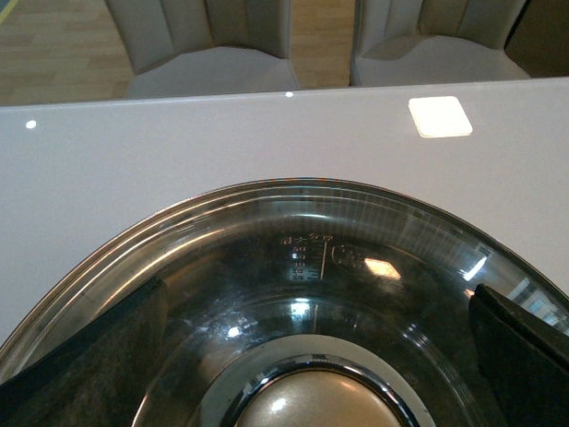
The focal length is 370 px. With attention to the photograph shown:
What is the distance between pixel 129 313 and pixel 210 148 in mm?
356

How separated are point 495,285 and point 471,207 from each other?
0.23 meters

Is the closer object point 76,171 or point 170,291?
point 170,291

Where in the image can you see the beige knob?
(307, 409)

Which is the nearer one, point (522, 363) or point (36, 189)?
point (522, 363)

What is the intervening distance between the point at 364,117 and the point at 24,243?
1.281 ft

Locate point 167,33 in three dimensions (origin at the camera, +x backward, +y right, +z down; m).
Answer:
(-1.033, -0.330, -0.507)

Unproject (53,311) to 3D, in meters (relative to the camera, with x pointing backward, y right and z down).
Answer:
(-0.151, -0.096, 0.041)

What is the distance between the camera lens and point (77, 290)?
0.512ft

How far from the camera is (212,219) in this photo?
0.592 ft

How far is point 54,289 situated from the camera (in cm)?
15.0

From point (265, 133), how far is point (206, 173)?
87 millimetres

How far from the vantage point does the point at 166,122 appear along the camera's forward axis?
0.45 metres

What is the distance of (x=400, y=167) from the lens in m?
0.40

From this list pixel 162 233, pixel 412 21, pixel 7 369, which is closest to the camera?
pixel 7 369

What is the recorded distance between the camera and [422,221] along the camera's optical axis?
6.99 inches

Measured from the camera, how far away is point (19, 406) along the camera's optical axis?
57mm

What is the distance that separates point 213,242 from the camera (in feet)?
0.59
